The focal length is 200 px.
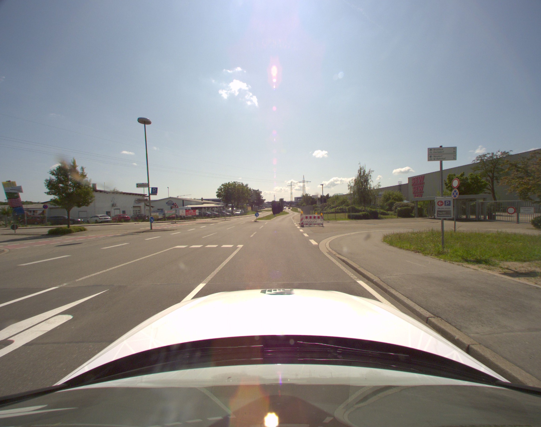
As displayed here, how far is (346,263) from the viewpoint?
5.87 meters

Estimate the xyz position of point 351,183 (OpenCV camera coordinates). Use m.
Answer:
(12.56, -4.56, 32.92)

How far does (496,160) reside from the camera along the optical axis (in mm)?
44013

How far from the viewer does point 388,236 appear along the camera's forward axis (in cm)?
994

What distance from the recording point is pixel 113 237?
14825 mm

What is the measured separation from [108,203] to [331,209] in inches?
1714

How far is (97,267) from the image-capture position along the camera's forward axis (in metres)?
5.83

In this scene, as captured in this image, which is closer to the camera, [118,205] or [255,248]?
[255,248]

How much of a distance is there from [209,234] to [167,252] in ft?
20.2

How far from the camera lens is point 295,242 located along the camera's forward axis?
10087 mm

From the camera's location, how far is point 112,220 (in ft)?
103

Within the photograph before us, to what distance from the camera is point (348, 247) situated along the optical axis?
823 cm

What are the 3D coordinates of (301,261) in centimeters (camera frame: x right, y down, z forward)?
(85, 154, 637)

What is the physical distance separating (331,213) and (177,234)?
92.1 feet

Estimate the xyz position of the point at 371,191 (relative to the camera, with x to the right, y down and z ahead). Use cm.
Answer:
(1534, -327, 3193)

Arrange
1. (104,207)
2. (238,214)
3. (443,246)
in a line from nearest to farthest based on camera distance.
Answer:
(443,246) → (104,207) → (238,214)

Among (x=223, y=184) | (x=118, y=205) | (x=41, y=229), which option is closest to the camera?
(x=41, y=229)

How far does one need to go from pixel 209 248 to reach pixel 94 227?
25.3 metres

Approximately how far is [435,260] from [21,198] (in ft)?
190

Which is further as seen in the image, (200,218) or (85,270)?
(200,218)

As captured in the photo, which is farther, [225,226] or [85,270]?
[225,226]

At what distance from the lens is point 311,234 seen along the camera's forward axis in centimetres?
1329

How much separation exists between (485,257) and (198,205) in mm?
64878
